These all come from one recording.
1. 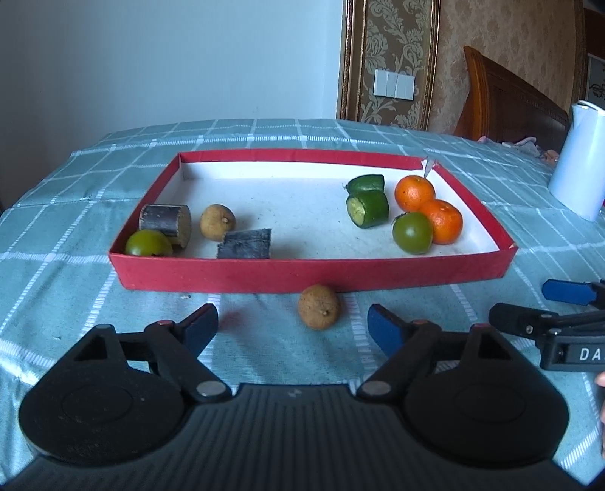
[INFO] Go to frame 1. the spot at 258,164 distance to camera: 0.316 m
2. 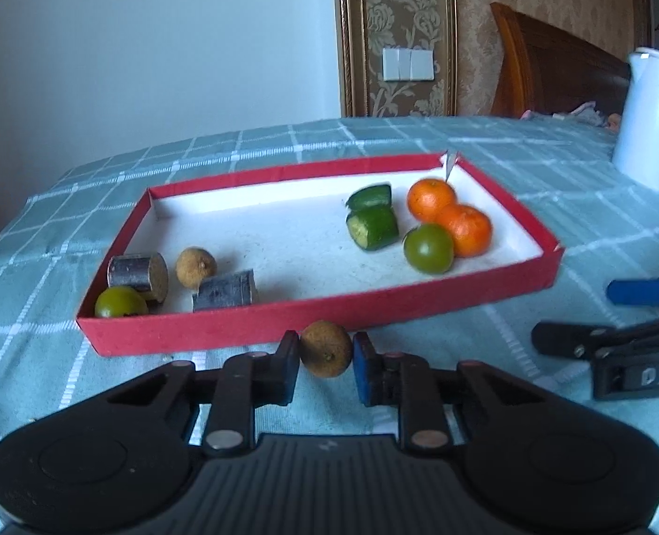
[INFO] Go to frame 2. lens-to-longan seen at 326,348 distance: 0.146 m
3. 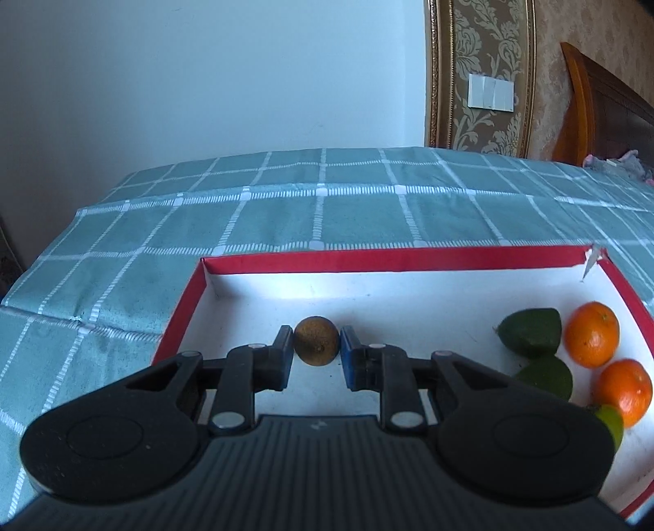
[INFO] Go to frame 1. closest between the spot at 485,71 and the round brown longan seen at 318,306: the round brown longan seen at 318,306
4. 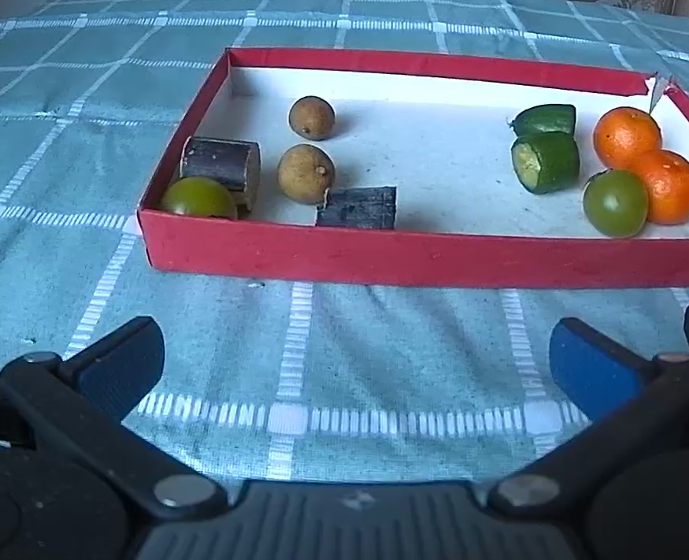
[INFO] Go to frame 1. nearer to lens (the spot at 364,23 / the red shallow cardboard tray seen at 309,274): the red shallow cardboard tray seen at 309,274
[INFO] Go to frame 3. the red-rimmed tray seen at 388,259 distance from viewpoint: 0.193 m
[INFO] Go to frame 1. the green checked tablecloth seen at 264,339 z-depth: 0.157 m
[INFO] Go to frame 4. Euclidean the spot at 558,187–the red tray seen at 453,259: 0.104 m
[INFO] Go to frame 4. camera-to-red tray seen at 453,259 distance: 0.239 m
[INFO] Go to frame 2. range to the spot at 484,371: 0.087 m
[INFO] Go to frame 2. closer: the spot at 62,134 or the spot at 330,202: the spot at 330,202
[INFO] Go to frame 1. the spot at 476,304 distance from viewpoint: 0.179 m
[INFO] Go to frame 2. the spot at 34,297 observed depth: 0.229 m
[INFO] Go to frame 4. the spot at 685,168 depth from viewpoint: 0.275 m
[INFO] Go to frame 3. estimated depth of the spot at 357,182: 0.367 m
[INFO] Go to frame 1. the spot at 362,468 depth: 0.036 m
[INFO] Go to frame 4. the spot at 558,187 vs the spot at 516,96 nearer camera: the spot at 558,187
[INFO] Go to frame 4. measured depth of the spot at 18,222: 0.280 m
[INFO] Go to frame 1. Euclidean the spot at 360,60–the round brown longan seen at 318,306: 0.831 m
